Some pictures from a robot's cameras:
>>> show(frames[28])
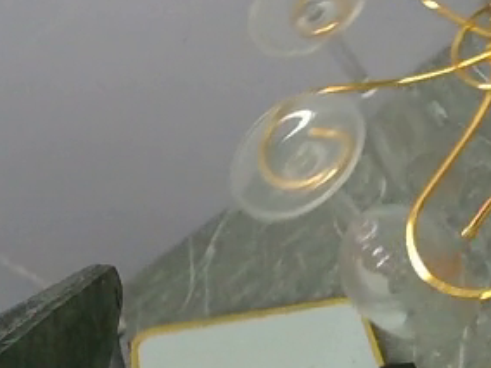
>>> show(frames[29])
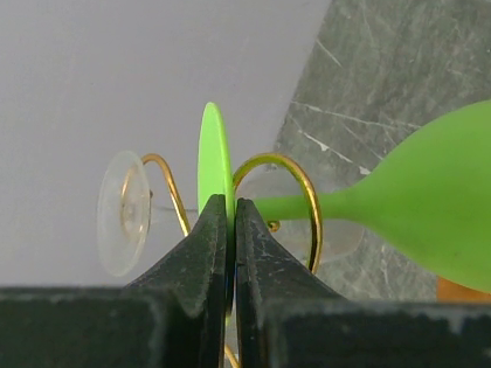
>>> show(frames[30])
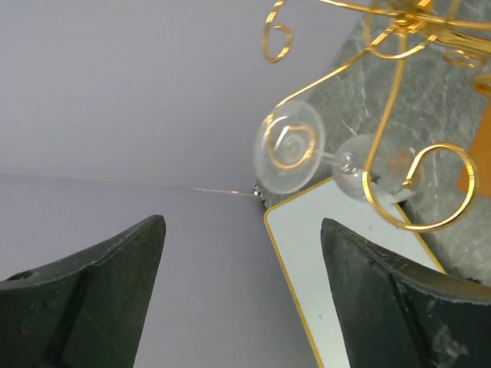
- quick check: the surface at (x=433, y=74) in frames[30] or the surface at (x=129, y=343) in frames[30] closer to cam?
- The surface at (x=129, y=343) in frames[30].
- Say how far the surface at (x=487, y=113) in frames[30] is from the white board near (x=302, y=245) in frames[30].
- Around 0.316 metres.
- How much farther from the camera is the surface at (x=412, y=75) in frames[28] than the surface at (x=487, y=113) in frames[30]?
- 0.396 metres.
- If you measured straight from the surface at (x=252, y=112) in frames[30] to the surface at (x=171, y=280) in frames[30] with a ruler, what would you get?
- Around 0.382 metres.
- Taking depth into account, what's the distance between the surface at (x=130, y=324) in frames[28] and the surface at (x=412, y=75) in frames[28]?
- Around 0.443 metres.
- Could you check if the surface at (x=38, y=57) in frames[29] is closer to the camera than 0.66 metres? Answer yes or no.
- Yes.
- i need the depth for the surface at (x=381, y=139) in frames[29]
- Around 0.533 metres.
